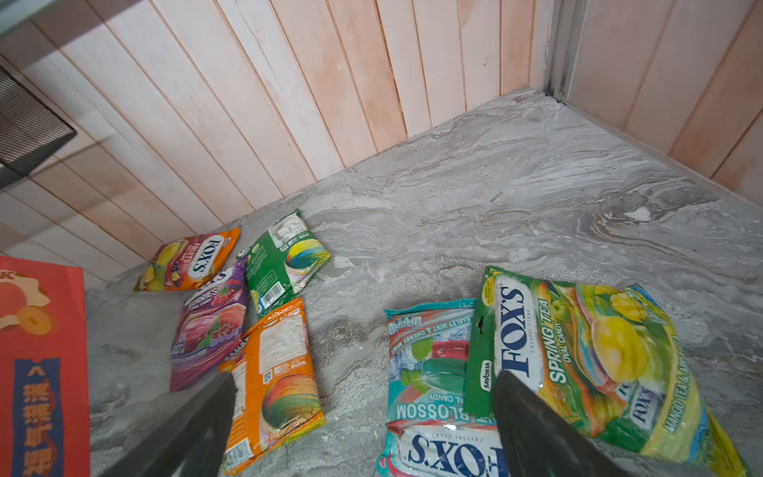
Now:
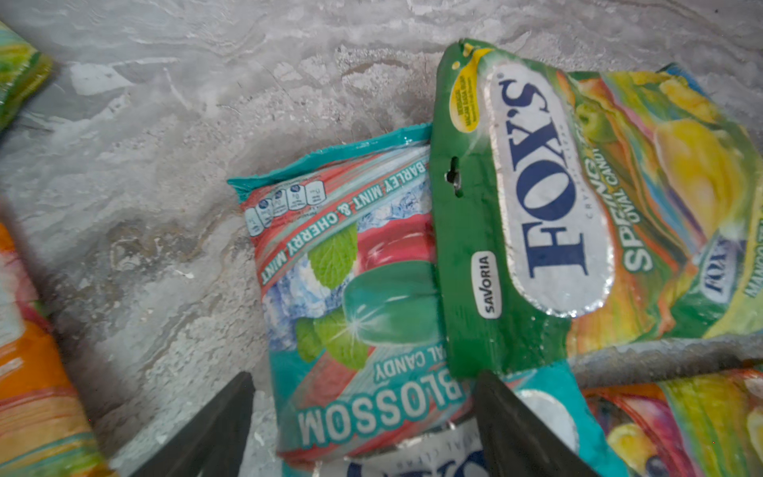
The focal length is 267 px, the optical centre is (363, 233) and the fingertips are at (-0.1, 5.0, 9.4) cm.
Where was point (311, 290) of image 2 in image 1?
[409, 358]
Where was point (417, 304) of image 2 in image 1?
[454, 377]
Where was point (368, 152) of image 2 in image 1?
[444, 307]
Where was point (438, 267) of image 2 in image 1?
[467, 364]
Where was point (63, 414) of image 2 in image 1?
[314, 386]
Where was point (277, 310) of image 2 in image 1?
[395, 364]
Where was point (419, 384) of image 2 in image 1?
[447, 407]
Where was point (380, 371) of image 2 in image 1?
[431, 396]
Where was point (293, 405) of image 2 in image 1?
[395, 402]
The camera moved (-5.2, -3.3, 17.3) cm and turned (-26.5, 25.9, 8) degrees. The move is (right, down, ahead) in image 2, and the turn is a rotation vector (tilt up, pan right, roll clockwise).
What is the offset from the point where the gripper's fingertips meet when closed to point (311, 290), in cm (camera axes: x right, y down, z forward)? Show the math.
Same point in image 1: (409, 358)
Lens distortion: small, but non-square pixels can throw off triangulation
Estimated depth ≈ 10.3 cm
Right of the camera ≈ -2.0 cm
Down from the camera ≈ 2.0 cm
Offset = (right, down, depth) - fingertips = (-2.0, 2.0, 10.3) - (-0.1, 5.0, 9.4) = (-1.9, -3.0, 0.9) cm
Between the fingers? no
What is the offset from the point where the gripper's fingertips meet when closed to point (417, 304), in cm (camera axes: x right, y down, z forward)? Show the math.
Same point in image 1: (454, 377)
Lens distortion: small
Corrected for the turn = (454, 377) rotated by (26.5, -25.9, -8) degrees = (333, 233)
Parallax in x = 333 - 417 = -84 px
Pixels from centre = 333 - 363 = -30 px
Depth = (focal length * move right - pixels from centre * move ahead) / parallax = (267 * (-5.2) - (-30) * 17.3) / (-84) = (-1388.4 - (-519)) / (-84) = -869.4 / (-84) = 10.3 cm
Right of the camera ≈ 2.1 cm
Down from the camera ≈ 2.6 cm
Offset = (right, down, depth) - fingertips = (2.1, 2.6, 10.3) - (-0.1, 5.0, 9.4) = (2.2, -2.4, 0.9) cm
Between the fingers? no
